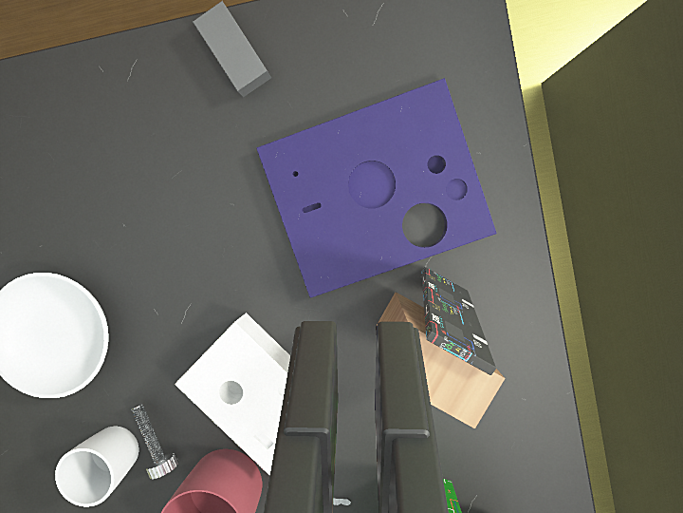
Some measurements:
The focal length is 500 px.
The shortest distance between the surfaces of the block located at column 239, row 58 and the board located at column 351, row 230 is 4.4 cm.
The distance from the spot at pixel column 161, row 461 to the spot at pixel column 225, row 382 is 8.9 cm.
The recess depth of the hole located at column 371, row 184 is 0.4 cm.
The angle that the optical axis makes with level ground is 85 degrees.
